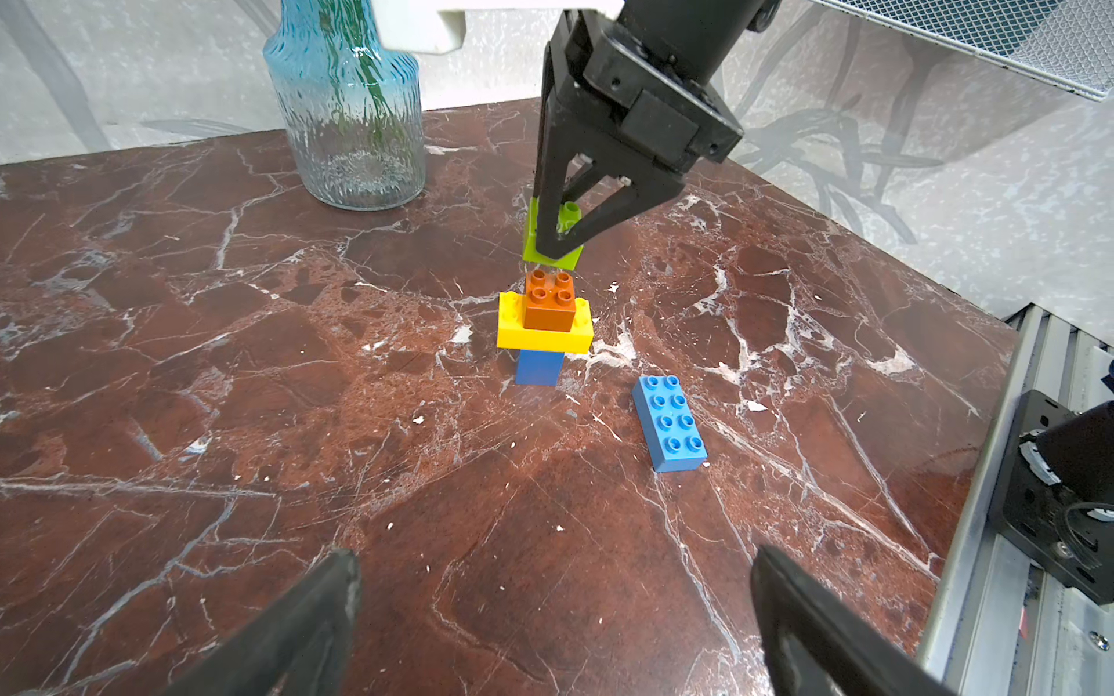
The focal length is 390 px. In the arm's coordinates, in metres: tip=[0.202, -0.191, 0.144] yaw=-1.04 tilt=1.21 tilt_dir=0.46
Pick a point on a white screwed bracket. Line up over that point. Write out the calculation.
White screwed bracket: at (419, 25)
Where the gripper would land: (504, 648)
Gap right in the picture ≈ -0.062 m
Gap up in the picture ≈ 0.150 m
Picture right, in the arm's axes = (cos(yaw), sin(yaw)) = (cos(-1.04), sin(-1.04)) = (0.506, -0.862)
Picture up, in the arm's axes = (-sin(yaw), cos(yaw)) = (0.862, 0.506)
Move = gap right × picture right + gap up × picture up = -0.062 × (0.506, -0.862) + 0.150 × (0.862, 0.506) = (0.098, 0.129) m
Target = tip + move = (0.202, -0.191) + (0.098, 0.129) = (0.300, -0.062) m
Distance to move = √(0.098² + 0.129²) = 0.162 m
Lined up already (within 0.02 m)? 0.162 ≥ 0.02, so no
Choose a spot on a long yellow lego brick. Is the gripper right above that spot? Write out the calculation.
Long yellow lego brick: at (520, 339)
Where the gripper would land: (504, 648)
Gap right in the picture ≈ -0.006 m (as if seen from straight overhead; perspective puts the point's pixel right of the landing spot)
Gap up in the picture ≈ 0.151 m
Picture right, in the arm's axes = (cos(yaw), sin(yaw)) = (cos(-1.04), sin(-1.04)) = (0.506, -0.862)
Picture up, in the arm's axes = (-sin(yaw), cos(yaw)) = (0.862, 0.506)
Move = gap right × picture right + gap up × picture up = -0.006 × (0.506, -0.862) + 0.151 × (0.862, 0.506) = (0.127, 0.082) m
Target = tip + move = (0.202, -0.191) + (0.127, 0.082) = (0.329, -0.109) m
Distance to move = √(0.127² + 0.082²) = 0.151 m
Lined up (within 0.02 m)? 0.151 ≥ 0.02, so no
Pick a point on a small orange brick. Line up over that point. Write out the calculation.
Small orange brick: at (551, 296)
Where the gripper would land: (504, 648)
Gap right in the picture ≈ 0.009 m
Gap up in the picture ≈ 0.164 m
Picture right, in the arm's axes = (cos(yaw), sin(yaw)) = (cos(-1.04), sin(-1.04)) = (0.506, -0.862)
Picture up, in the arm's axes = (-sin(yaw), cos(yaw)) = (0.862, 0.506)
Move = gap right × picture right + gap up × picture up = 0.009 × (0.506, -0.862) + 0.164 × (0.862, 0.506) = (0.146, 0.075) m
Target = tip + move = (0.202, -0.191) + (0.146, 0.075) = (0.348, -0.116) m
Distance to move = √(0.146² + 0.075²) = 0.164 m
Lined up already (within 0.02 m)? 0.164 ≥ 0.02, so no
